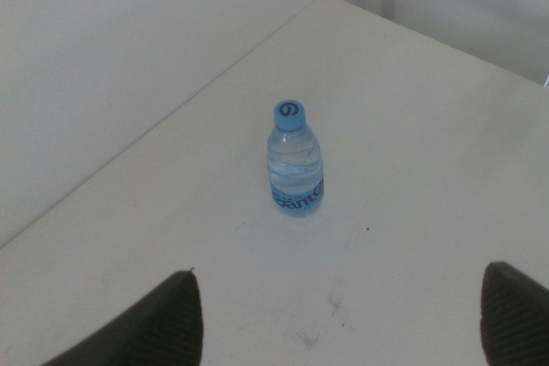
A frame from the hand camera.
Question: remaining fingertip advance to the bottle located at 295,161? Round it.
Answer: 0.36 meters

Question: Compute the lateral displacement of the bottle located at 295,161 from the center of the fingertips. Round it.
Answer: Left 0.03 meters

